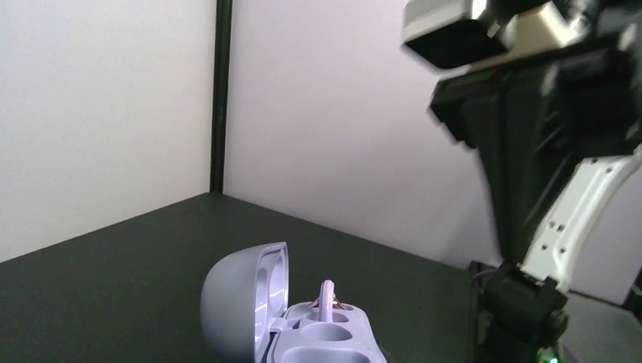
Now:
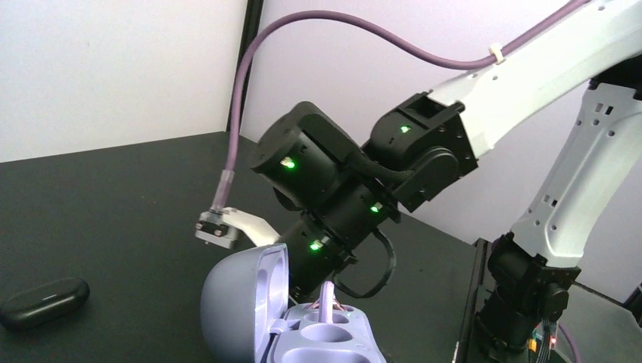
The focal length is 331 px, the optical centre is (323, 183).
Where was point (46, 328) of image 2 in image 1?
out of view
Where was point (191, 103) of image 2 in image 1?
[172, 172]
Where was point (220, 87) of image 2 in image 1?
[198, 151]
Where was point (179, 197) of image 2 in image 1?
[170, 272]
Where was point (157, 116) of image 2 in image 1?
[140, 191]
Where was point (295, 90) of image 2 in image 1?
[271, 143]
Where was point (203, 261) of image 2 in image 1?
[200, 338]
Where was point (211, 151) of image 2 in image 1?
[197, 216]
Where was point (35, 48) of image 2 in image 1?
[12, 150]
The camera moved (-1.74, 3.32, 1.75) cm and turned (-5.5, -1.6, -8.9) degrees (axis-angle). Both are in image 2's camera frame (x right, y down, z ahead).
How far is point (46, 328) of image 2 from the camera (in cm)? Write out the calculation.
Match in image 1: out of view, so can't triangulate
Depth by eye: about 30.0 cm
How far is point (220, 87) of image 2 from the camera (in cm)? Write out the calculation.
Match in image 1: (198, 151)
Lens distortion: small
Corrected for the turn = (198, 151) rotated by (5.5, 1.6, 8.9) degrees = (215, 101)
Parallax in y = 101 - 87 = 14 px
Pixels from centre = 101 - 183 = -82 px
Depth = (focal length * move down - pixels from centre * move ahead) / parallax = (331 * 3.32 - (-82) * 1.75) / 14 = (1098.92 - (-143.5)) / 14 = 1242.42 / 14 = 88.7 cm
